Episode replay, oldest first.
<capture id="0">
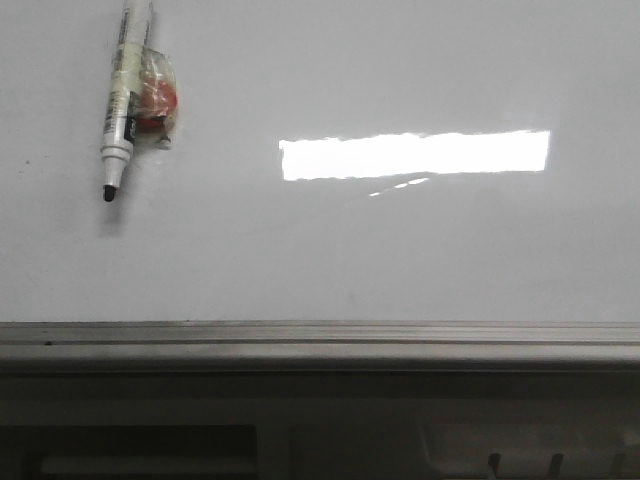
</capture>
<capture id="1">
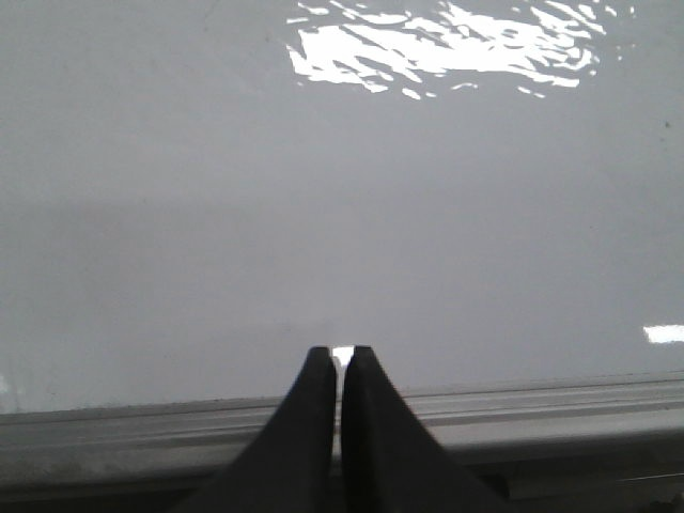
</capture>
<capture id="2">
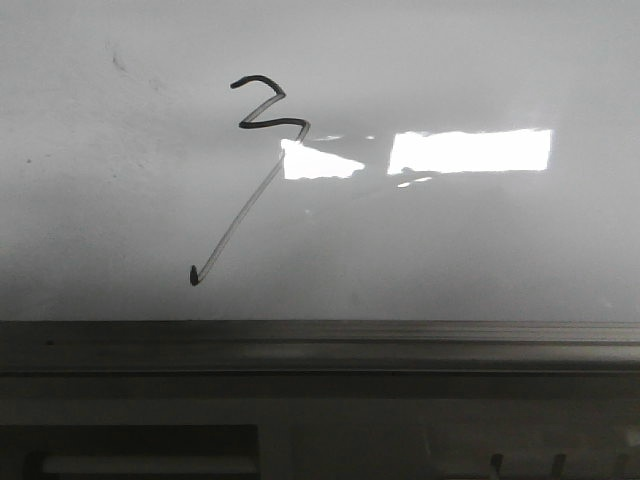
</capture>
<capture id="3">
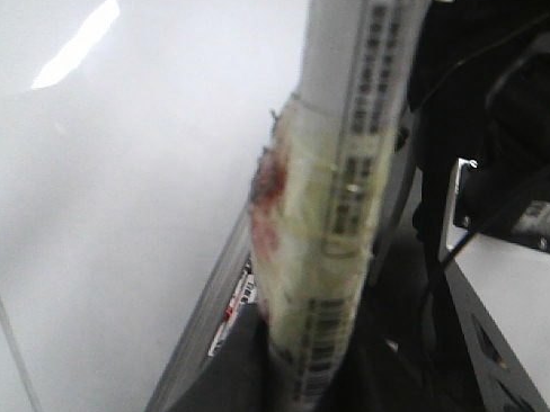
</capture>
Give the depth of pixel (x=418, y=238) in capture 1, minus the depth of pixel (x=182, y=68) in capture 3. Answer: -0.180 m
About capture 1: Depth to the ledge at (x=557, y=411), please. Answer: Roughly 0.154 m
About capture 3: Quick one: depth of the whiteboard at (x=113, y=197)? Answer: Roughly 0.295 m
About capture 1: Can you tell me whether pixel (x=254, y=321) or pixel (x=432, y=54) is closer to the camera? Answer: Pixel (x=254, y=321)
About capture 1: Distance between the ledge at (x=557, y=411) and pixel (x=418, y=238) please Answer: Roughly 0.065 m
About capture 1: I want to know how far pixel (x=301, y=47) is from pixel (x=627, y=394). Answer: Roughly 0.149 m
